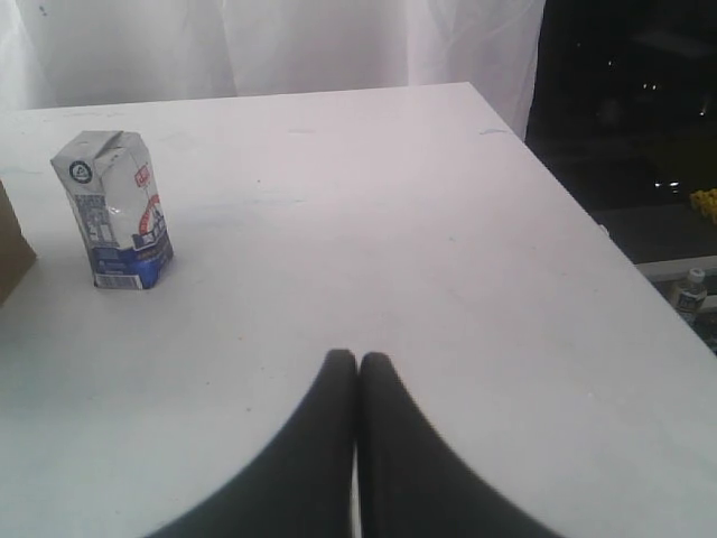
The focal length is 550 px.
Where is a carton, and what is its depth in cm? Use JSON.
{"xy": [113, 212], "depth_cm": 36.3}
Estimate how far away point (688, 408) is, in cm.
29.4
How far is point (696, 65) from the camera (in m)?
2.229
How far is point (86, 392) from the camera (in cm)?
32.5
